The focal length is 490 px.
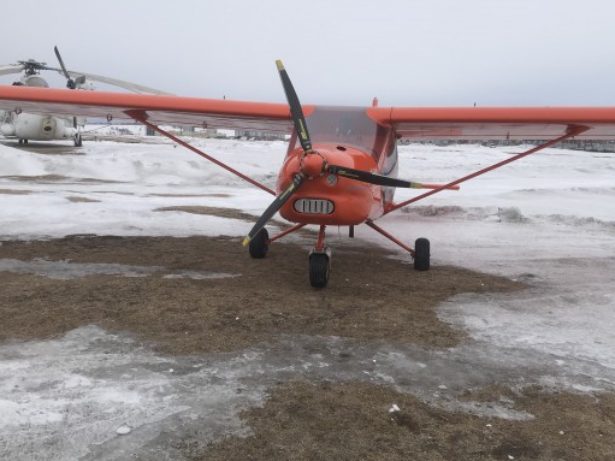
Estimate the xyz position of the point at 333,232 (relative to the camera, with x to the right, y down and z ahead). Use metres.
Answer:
(0.59, 0.05, 10.90)

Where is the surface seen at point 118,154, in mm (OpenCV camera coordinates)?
(-9454, -3805, 24905)

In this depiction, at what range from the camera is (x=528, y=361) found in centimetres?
428

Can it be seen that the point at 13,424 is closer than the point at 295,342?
Yes

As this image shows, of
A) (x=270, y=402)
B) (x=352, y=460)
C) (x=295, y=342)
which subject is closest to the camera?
(x=352, y=460)

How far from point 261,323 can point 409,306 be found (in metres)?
1.83

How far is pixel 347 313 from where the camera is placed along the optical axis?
5452 millimetres

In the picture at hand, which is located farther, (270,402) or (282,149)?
(282,149)

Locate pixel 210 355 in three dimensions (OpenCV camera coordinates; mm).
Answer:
(-819, 1052, 4214)

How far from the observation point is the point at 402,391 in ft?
12.1

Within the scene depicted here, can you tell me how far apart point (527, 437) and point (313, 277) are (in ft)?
11.7

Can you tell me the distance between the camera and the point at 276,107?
7.75 metres

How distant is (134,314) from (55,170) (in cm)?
1863

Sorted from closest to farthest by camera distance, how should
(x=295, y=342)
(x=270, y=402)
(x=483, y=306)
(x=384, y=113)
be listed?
1. (x=270, y=402)
2. (x=295, y=342)
3. (x=483, y=306)
4. (x=384, y=113)

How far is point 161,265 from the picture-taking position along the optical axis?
7329 millimetres

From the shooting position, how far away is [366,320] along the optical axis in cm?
524

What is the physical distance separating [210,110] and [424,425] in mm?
5957

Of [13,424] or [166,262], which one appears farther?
[166,262]

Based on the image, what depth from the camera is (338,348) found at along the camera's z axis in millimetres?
4471

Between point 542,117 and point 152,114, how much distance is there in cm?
626

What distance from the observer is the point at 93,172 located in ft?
68.8

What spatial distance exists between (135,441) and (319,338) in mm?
2049

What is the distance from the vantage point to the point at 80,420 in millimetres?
3172
